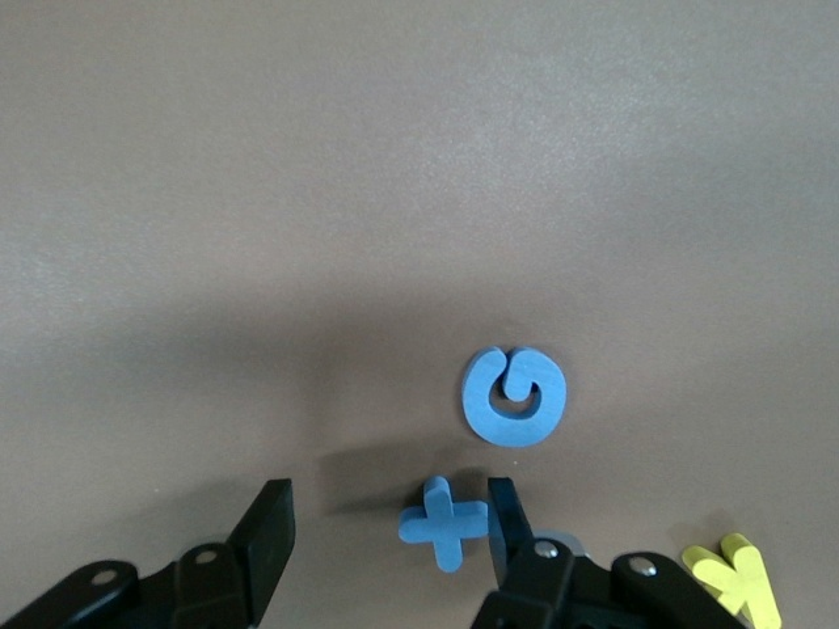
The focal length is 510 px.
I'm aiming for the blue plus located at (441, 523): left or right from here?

Looks like right.

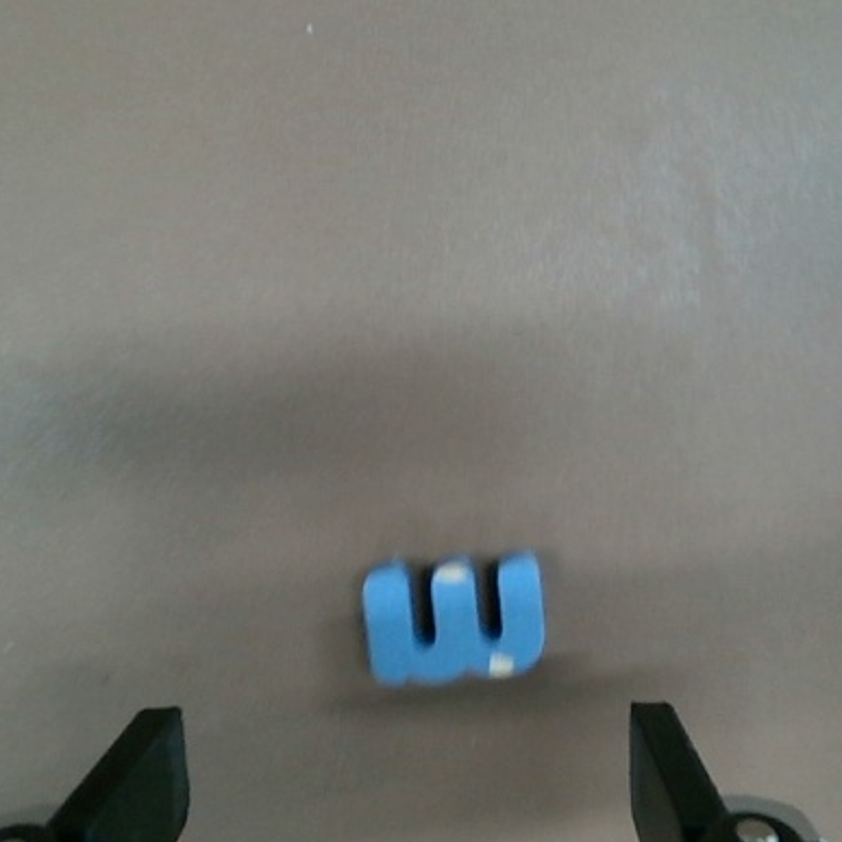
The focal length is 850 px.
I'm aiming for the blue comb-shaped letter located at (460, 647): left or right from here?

Looks like right.

